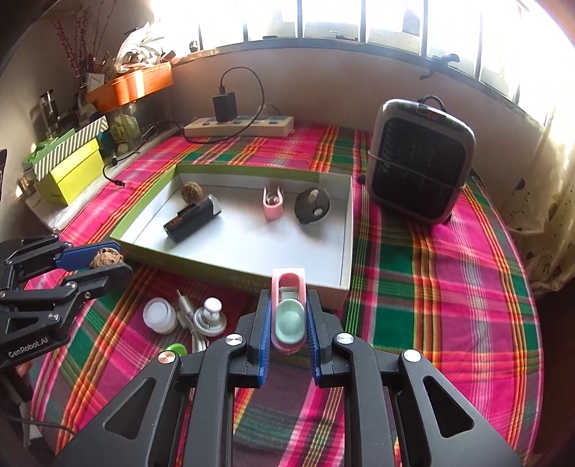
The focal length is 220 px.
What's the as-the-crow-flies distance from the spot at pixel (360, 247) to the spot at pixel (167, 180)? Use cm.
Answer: About 26.0 centimeters.
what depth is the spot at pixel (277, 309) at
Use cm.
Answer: About 10.5 centimeters.
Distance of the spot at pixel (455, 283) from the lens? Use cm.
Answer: About 17.8 centimeters.
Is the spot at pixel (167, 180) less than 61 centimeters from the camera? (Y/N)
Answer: Y.
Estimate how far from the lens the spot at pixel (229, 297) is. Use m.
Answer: About 0.181 meters.
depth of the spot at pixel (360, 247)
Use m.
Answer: About 0.215 meters.
